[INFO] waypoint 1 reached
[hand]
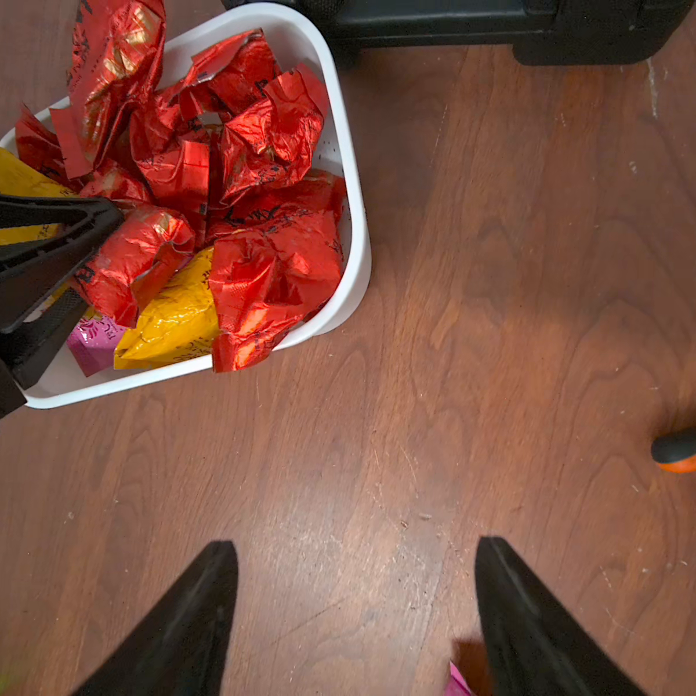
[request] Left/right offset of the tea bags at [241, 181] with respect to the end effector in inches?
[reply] From here, 2.5 in to the left.
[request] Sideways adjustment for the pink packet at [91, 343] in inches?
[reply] Roughly 7.1 in to the left for the pink packet at [91, 343].
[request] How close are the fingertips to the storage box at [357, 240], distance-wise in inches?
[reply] Around 4.8 in, I'd say.
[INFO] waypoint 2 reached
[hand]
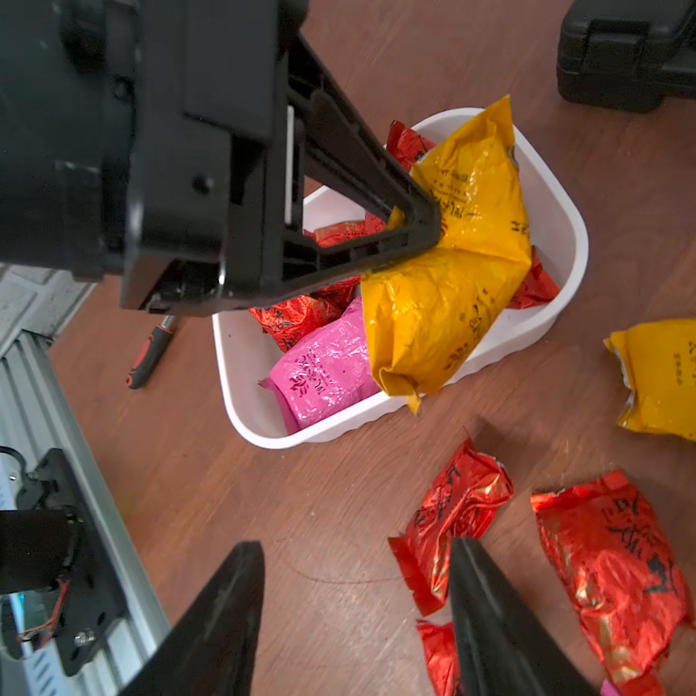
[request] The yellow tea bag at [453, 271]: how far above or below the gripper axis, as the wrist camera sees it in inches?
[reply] Looks like 1.9 in up.
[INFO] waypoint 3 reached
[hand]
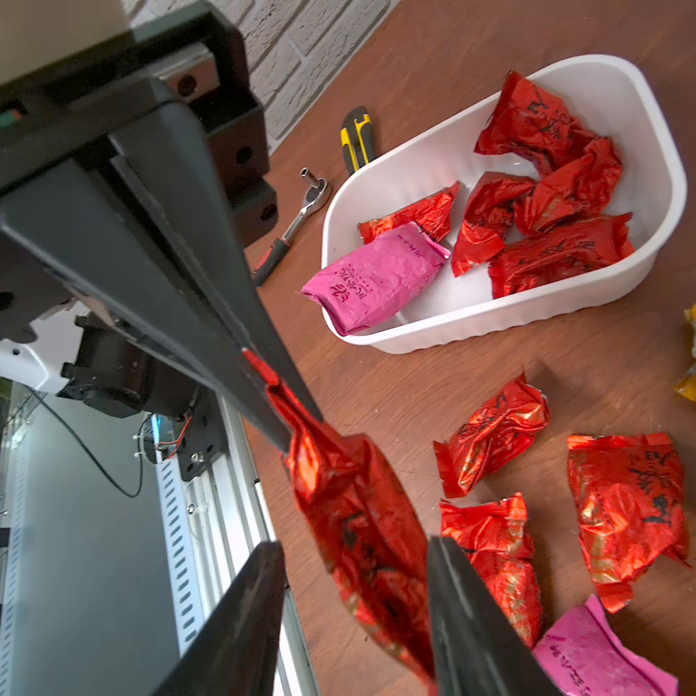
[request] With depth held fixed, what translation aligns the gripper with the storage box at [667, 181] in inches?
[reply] Approximately 7.6 in to the right and 2.5 in up.
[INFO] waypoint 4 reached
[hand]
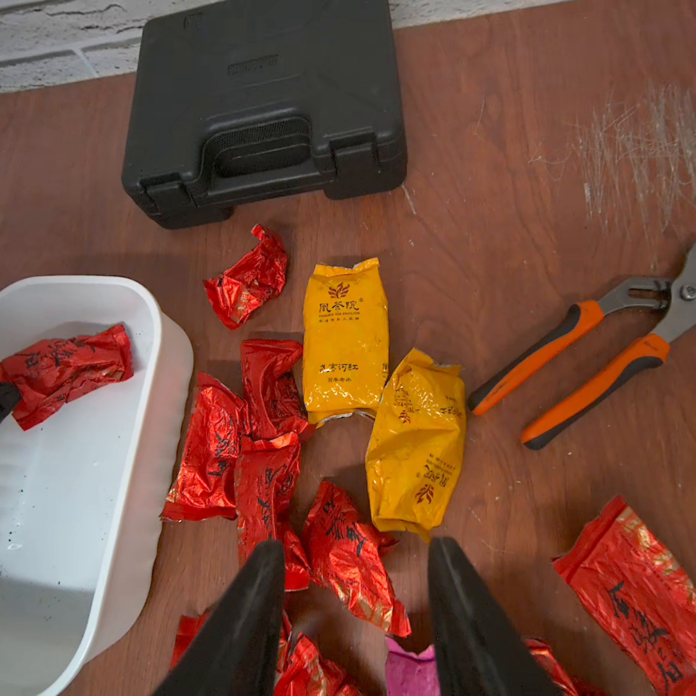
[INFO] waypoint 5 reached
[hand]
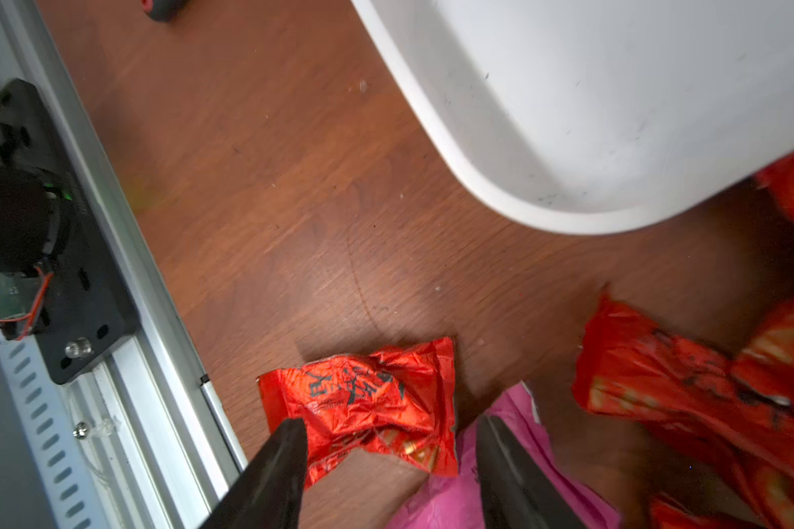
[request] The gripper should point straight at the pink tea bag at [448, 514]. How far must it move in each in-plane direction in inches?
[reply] I'd say 0.8 in to the right and 2.5 in down.
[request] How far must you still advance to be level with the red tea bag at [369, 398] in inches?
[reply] 1.8 in.
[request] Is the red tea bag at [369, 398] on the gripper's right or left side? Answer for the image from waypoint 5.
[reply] Should be left.
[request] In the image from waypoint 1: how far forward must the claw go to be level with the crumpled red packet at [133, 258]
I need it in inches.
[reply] Close to 4.6 in.
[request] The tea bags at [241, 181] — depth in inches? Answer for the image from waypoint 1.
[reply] The camera is 8.0 in from the tea bags at [241, 181].
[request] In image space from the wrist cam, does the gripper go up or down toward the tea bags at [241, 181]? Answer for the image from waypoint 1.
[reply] Up, in the camera frame.
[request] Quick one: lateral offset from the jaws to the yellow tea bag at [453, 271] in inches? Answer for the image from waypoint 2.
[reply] My estimate is 1.3 in to the right.
